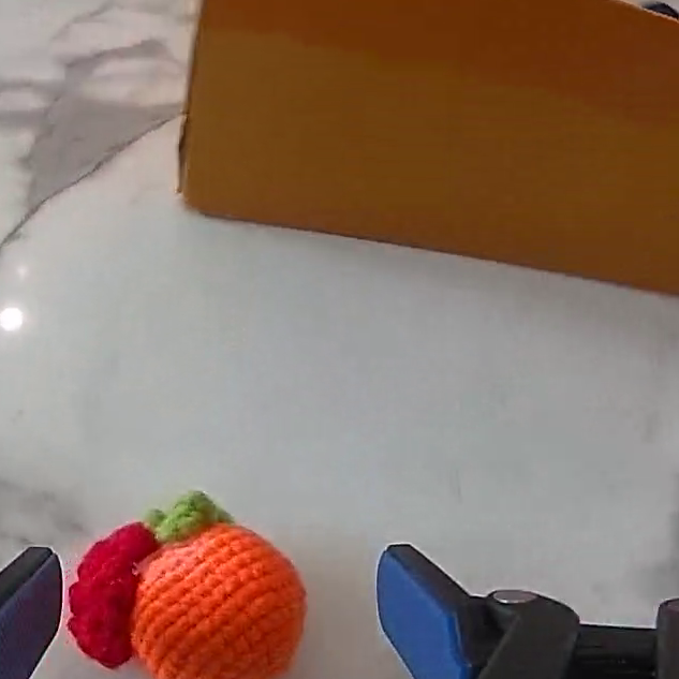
<question>Suppose the robot wants the crocheted orange toy dead centre in its view. Should it rotate the camera left or right?</question>
<answer>left</answer>
<question>Left or right: which direction should I push the crocheted orange toy to close its gap with the photo's centre line?</question>
<answer>right</answer>
